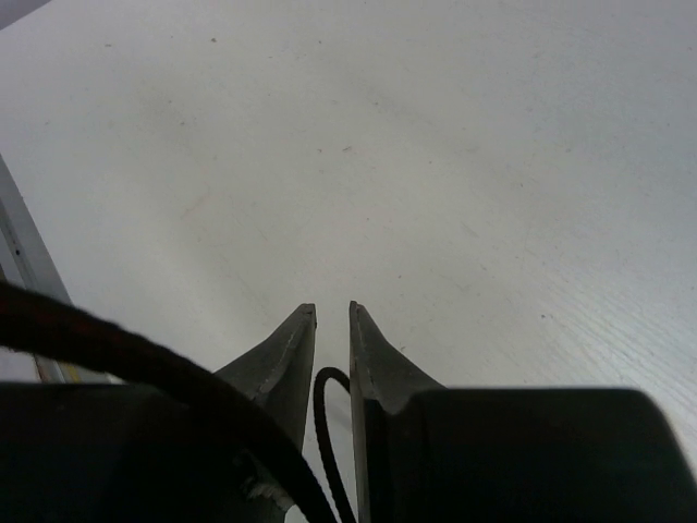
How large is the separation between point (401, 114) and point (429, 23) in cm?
10.2

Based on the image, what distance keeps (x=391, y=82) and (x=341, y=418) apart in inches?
9.42

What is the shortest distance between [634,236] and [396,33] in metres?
0.24

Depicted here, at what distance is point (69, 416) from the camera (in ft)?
0.10

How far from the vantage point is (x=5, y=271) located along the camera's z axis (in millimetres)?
307

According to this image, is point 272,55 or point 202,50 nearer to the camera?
point 272,55

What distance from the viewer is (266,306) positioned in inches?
9.68

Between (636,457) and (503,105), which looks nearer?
(636,457)

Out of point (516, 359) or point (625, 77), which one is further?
point (625, 77)

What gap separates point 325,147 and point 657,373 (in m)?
0.23

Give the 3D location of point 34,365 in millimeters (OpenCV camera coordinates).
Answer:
(-193, 60, 259)

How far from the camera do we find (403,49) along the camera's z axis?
329mm

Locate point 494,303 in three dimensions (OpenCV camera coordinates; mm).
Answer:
(76, 18, 220)

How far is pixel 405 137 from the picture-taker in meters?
0.29

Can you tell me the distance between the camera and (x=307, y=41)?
1.173 ft

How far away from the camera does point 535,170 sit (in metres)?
0.25

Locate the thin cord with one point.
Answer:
[322,403]

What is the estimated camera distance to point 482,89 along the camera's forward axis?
0.29 metres
